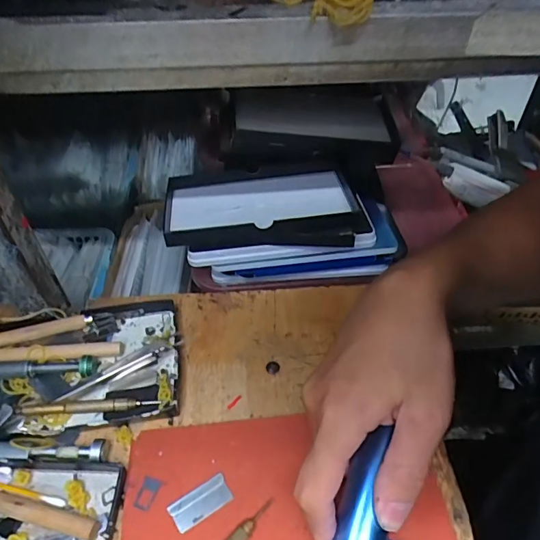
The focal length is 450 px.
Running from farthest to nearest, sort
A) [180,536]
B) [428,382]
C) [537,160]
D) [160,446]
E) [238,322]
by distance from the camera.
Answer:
[537,160] > [238,322] > [160,446] > [180,536] > [428,382]

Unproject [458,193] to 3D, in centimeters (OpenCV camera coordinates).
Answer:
(24.0, -9.8, 57.3)

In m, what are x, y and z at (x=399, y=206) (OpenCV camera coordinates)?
(0.171, -0.084, 0.592)

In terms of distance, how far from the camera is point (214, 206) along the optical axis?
0.432 meters

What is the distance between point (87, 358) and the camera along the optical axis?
34.4 centimetres

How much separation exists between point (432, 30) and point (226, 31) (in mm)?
115

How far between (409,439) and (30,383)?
27.8 centimetres

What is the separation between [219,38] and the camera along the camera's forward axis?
9.77 inches

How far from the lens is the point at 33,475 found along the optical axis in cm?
29.7

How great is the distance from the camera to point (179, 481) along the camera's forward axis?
296 millimetres

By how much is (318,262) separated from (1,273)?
265 millimetres

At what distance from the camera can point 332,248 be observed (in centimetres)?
41.7

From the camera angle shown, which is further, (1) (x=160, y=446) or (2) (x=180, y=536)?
(1) (x=160, y=446)

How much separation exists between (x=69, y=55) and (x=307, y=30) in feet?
0.454

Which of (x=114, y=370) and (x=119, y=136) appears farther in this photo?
(x=119, y=136)

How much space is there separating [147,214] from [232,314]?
27.7 centimetres

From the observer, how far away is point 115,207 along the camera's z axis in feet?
2.039

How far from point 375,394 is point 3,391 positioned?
0.913 ft

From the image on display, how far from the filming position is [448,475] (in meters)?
0.302

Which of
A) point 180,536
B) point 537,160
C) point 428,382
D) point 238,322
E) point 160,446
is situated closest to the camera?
point 428,382

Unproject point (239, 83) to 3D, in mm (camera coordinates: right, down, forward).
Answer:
(-18, -113, 271)

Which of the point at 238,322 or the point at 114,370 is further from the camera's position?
the point at 238,322

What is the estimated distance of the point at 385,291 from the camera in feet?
0.870
